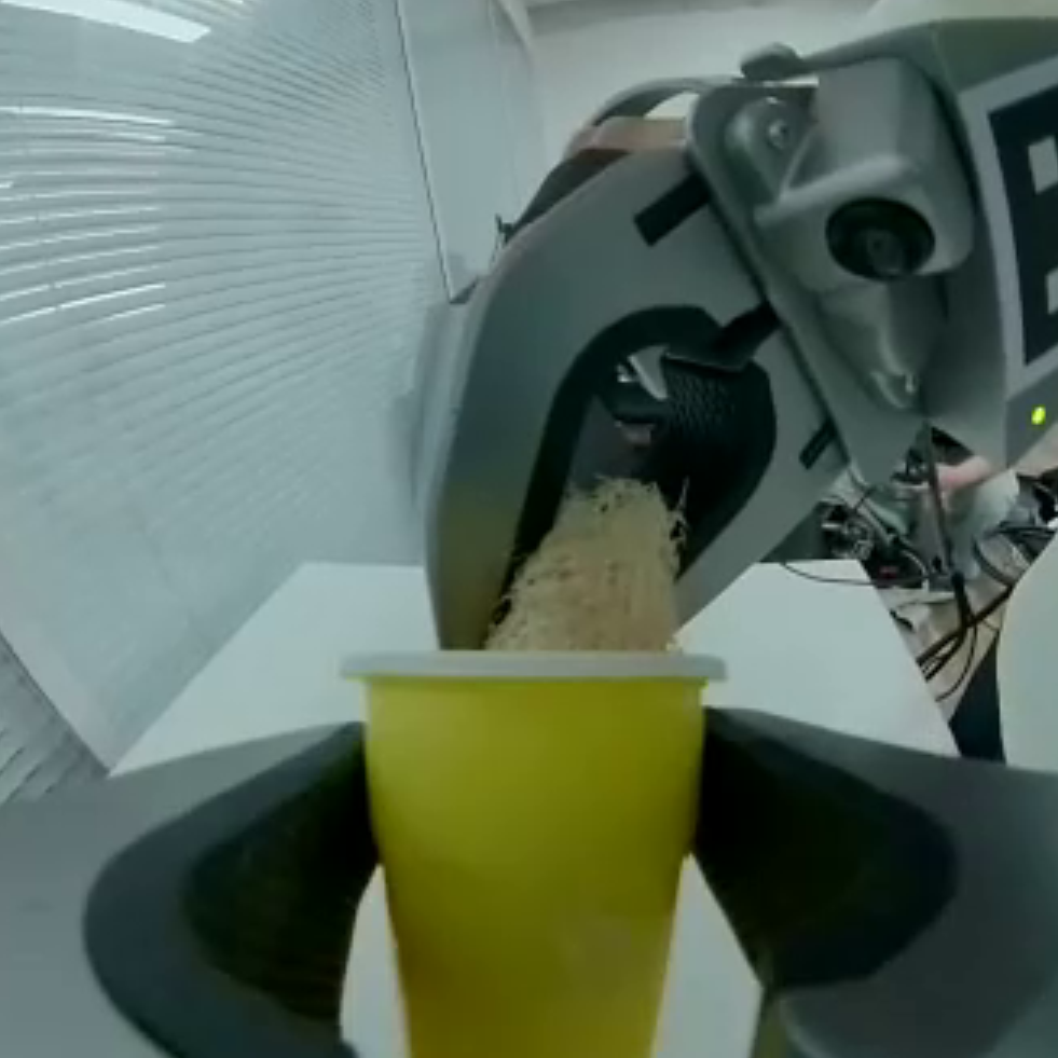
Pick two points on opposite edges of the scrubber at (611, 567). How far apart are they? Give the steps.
Physical size ≈ 3.5 cm
Opposite edges: (521, 562), (679, 572)
Size in the image = √((679 - 521)² + (572 - 562)²) = 158 px
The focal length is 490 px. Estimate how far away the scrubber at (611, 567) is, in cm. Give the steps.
Depth = focal length × physical size / size in the image = 490 × 3.5 / 158 = 10.9 cm
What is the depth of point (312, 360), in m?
0.673
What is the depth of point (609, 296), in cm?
9.6
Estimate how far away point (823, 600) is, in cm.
36.3
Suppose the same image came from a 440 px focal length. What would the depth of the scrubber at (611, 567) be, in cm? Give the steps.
Depth = focal length × physical size / size in the image = 440 × 3.5 / 158 = 9.7 cm
